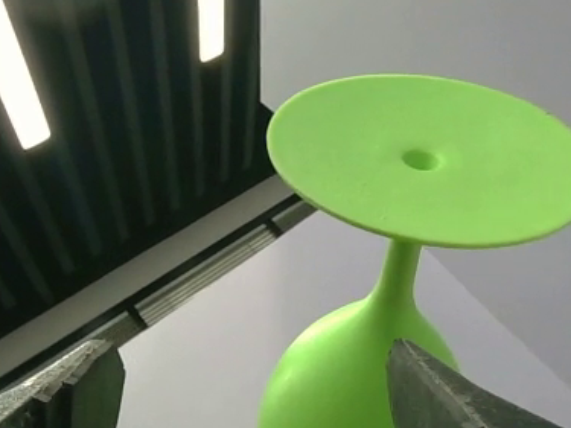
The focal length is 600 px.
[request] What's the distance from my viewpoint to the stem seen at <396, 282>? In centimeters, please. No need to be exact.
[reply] About 17 cm
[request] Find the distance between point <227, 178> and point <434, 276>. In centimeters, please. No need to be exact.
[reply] About 222 cm
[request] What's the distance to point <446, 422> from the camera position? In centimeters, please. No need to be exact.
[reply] About 9 cm
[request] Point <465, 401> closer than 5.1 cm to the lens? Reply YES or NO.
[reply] NO
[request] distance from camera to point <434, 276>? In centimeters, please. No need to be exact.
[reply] About 107 cm
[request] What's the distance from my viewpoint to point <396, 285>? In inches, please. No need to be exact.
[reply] About 7 in
